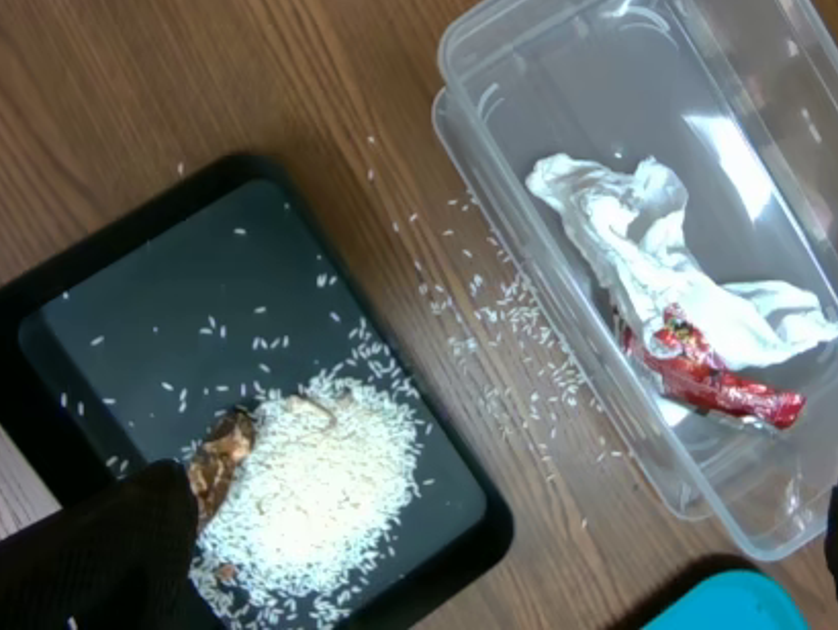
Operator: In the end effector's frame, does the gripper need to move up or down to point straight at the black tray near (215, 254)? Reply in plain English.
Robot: In the end effector's frame, the vertical direction toward the black tray near (215, 254) is down.
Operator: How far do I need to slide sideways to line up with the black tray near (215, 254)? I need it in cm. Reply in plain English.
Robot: Centering the tool tip on the black tray near (215, 254) calls for a sideways translation of 17.4 centimeters left.
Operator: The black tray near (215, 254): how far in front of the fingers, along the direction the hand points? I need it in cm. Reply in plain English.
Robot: Projected onto the approach axis, the distance from the fingertips to the black tray near (215, 254) comes to 27.4 centimeters.
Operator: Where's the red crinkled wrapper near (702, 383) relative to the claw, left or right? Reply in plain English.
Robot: In the photo, the red crinkled wrapper near (702, 383) is found to the right of the gripper.
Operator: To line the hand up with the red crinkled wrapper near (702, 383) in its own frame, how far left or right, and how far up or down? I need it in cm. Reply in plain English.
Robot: To center the red crinkled wrapper near (702, 383) on the tool axis, the gripper moves 11.3 centimeters right and 17.1 centimeters down.
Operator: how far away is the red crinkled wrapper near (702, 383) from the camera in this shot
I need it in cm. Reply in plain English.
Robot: The red crinkled wrapper near (702, 383) is at a depth of 40.6 centimeters.
